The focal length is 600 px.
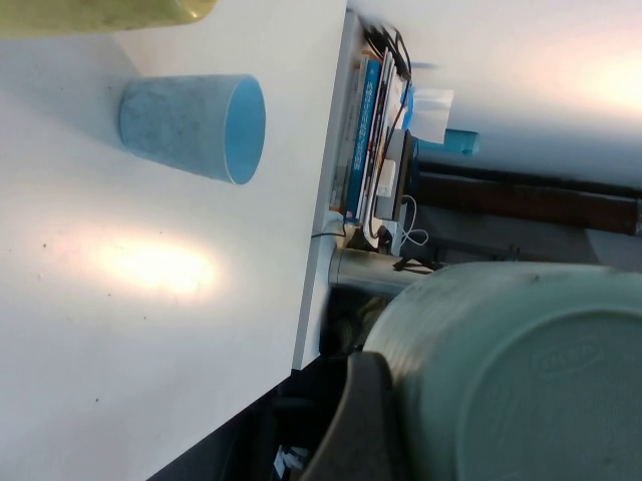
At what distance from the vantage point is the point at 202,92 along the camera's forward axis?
0.408 metres

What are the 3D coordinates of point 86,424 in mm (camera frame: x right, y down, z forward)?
(-173, 132, 459)

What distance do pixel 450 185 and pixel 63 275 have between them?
243.1 cm

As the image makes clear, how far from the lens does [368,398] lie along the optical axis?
0.303 feet

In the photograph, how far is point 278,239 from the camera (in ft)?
2.775

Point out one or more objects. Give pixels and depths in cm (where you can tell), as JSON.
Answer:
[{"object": "blue cup", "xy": [195, 126], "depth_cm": 40.7}, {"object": "yellow cup", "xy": [101, 11]}]

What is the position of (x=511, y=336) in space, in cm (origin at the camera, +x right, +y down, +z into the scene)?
(2.9, 1.3, 9.2)

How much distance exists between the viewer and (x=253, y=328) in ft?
2.651

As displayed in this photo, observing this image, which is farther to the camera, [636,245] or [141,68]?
[636,245]

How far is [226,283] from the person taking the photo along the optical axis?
68.6cm

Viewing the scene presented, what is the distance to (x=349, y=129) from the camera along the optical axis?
1.065m

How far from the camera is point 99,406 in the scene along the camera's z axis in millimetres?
473

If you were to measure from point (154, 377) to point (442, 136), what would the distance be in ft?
3.166

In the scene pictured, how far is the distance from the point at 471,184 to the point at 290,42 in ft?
6.683

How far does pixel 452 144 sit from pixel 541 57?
777mm

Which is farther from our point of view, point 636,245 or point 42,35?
point 636,245

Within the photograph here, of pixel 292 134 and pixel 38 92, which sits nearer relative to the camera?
pixel 38 92

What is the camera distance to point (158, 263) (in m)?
0.527
